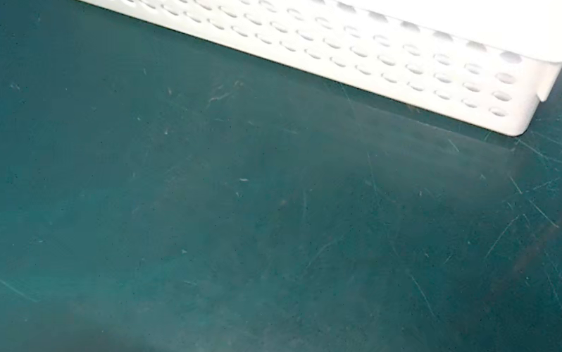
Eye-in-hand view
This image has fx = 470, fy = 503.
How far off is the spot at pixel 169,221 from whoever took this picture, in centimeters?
roughly 28.4 centimeters

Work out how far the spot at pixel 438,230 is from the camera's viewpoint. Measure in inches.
roughly 9.4 inches

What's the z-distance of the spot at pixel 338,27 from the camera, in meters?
roughly 0.240 meters

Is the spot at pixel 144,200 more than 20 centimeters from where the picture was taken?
yes

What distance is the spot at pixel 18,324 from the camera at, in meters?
roughly 0.283 meters

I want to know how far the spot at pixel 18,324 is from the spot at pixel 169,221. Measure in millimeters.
roughly 87 millimeters

